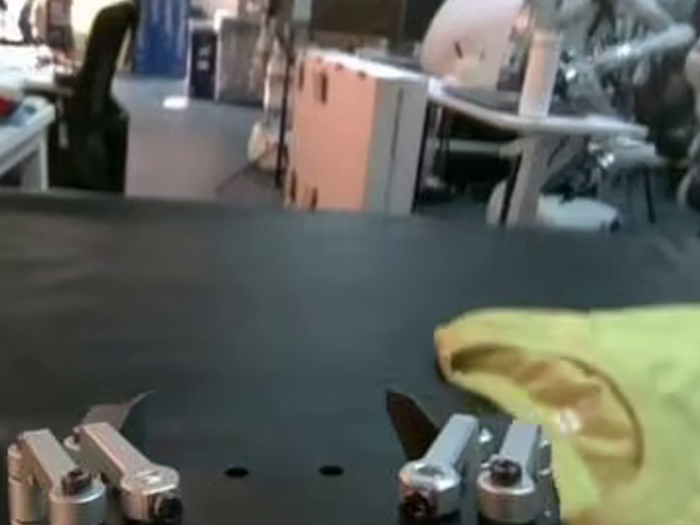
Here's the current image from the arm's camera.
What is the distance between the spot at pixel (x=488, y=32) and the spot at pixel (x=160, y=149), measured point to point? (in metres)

2.42

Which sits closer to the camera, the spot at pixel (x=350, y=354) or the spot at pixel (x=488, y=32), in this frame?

spot at pixel (x=350, y=354)

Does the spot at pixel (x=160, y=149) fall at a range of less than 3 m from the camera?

no

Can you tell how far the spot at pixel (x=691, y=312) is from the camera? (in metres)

0.50

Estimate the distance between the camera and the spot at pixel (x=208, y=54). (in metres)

6.61

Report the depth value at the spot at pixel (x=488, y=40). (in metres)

2.53

